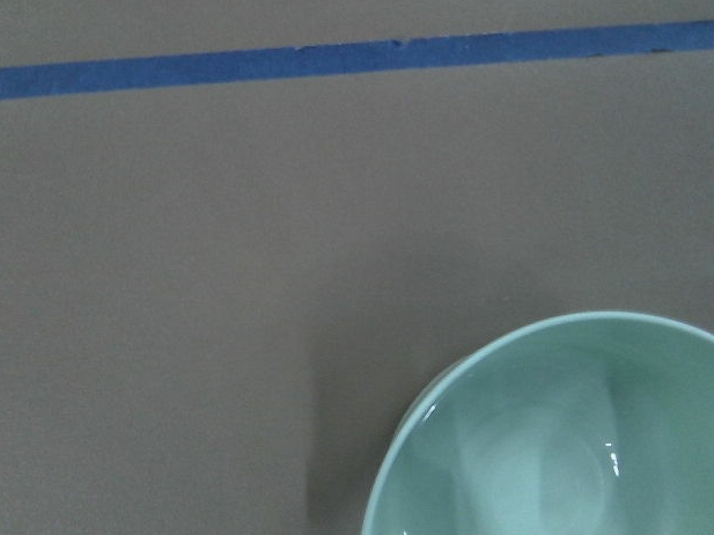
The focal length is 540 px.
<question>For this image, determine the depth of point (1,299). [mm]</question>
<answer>157 mm</answer>
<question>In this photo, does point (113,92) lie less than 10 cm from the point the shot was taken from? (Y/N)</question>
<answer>N</answer>
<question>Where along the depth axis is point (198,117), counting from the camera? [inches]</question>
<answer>6.4 in</answer>
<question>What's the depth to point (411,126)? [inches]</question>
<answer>6.6 in</answer>
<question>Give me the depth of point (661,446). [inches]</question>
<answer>6.5 in</answer>
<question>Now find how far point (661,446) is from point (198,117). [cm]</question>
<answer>17.4 cm</answer>
